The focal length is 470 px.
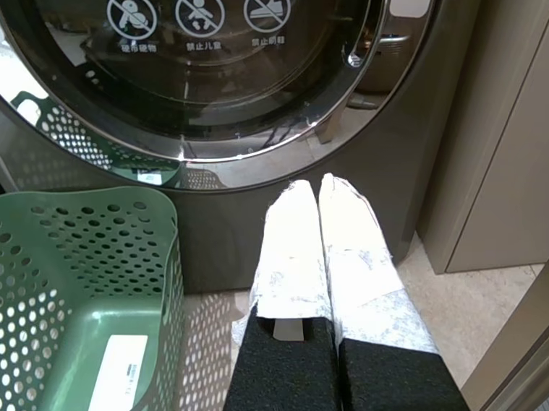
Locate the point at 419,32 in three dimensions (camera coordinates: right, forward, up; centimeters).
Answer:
(16.3, 52.6, 19.4)

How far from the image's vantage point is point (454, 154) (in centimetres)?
71.9

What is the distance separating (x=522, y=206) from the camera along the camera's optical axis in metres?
0.74

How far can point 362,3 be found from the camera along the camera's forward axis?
509 millimetres

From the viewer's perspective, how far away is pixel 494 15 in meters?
0.57

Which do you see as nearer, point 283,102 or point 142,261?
point 283,102

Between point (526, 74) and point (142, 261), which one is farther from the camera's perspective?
point (142, 261)

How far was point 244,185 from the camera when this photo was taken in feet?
2.16

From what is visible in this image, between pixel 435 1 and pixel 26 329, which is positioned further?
pixel 26 329

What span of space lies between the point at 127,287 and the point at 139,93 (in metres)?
0.39

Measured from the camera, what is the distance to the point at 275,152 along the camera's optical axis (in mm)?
618

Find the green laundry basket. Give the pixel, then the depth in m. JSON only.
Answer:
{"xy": [24, 327], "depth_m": 0.718}

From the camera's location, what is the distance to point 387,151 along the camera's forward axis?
65.8 cm

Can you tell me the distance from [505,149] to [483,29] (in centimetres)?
16.6

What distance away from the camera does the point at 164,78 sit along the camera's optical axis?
549mm

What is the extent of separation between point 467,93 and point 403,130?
0.11 meters

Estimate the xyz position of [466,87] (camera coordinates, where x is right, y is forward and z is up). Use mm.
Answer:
(267, 648, 164)

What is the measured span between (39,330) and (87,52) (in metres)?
0.47
